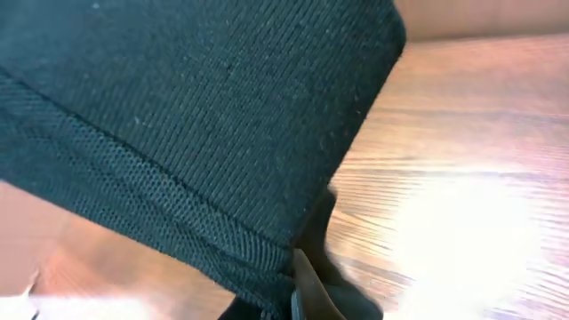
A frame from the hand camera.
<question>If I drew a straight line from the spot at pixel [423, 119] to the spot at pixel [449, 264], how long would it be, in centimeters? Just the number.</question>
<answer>24.4</answer>
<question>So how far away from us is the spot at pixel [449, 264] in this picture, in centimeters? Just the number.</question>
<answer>41.0</answer>
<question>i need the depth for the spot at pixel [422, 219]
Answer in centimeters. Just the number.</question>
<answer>44.7</answer>
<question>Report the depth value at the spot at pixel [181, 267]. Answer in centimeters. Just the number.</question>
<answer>59.8</answer>
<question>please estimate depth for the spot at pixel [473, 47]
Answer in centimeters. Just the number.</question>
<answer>52.7</answer>
